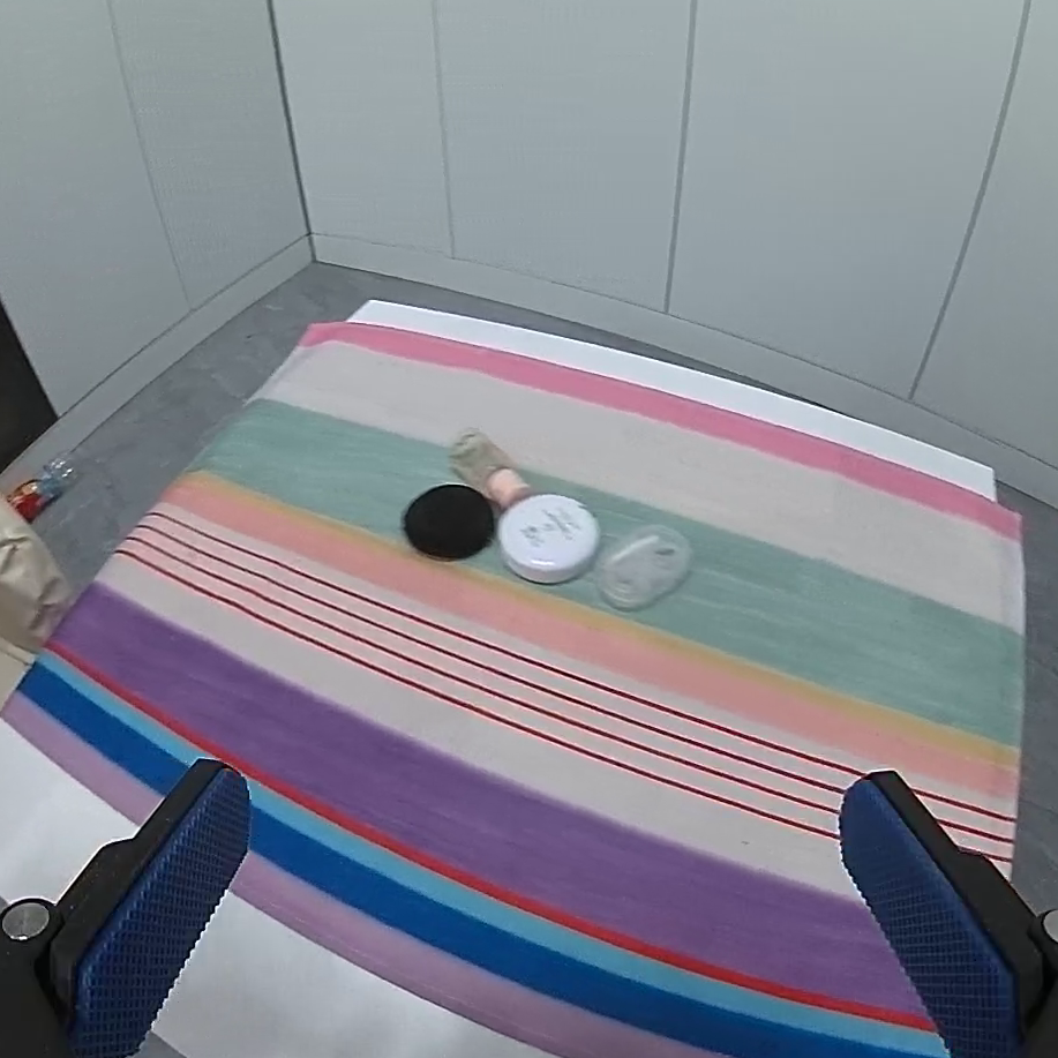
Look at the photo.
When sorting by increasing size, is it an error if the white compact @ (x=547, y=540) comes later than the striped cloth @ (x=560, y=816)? Yes
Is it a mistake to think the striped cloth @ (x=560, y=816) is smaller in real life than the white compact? Yes
